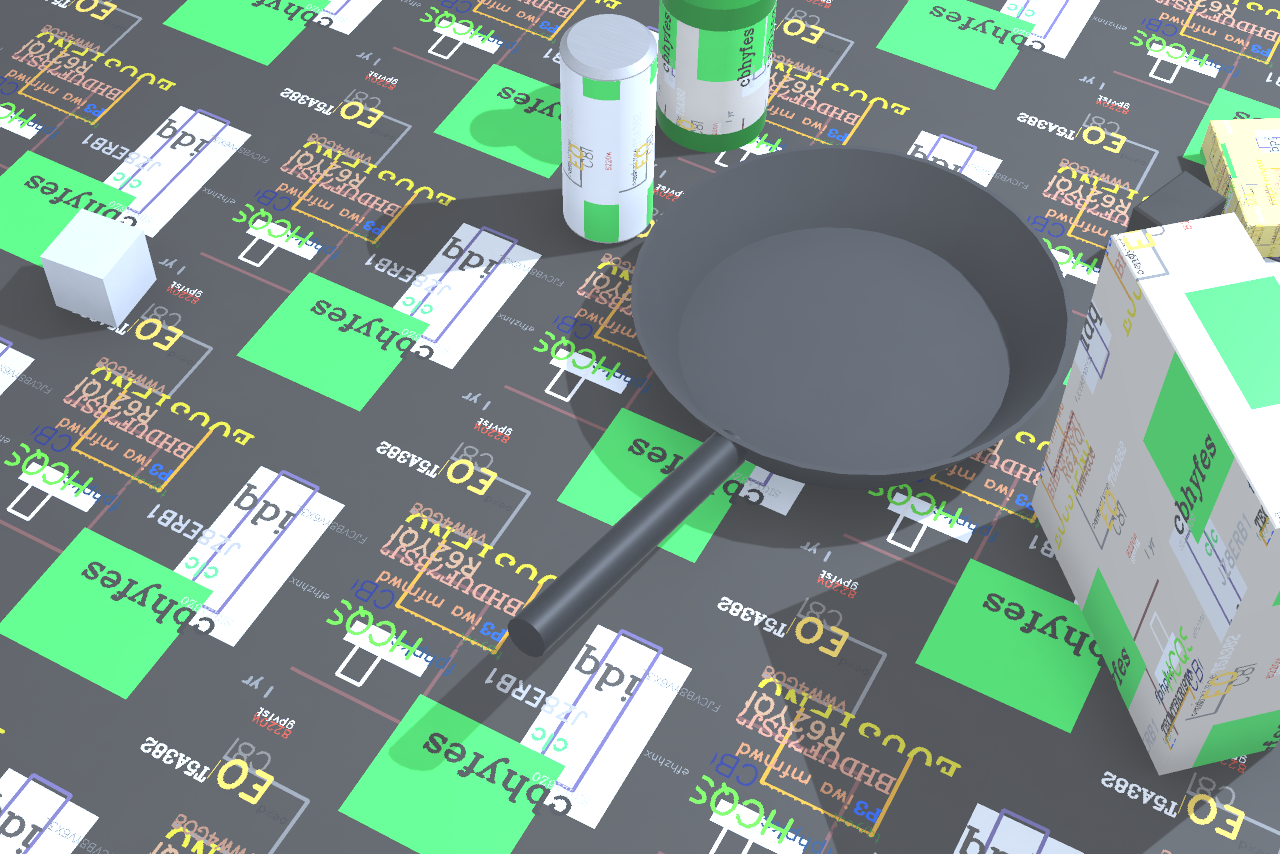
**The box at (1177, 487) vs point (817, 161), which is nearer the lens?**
The box at (1177, 487).

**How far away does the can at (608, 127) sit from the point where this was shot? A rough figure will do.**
Approx. 1068mm.

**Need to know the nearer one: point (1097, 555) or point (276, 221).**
Point (1097, 555).

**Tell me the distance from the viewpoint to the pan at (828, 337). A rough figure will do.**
Approx. 1098mm.

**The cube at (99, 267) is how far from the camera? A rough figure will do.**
Approx. 1073mm.

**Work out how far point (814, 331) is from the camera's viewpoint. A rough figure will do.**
Approx. 1101mm.

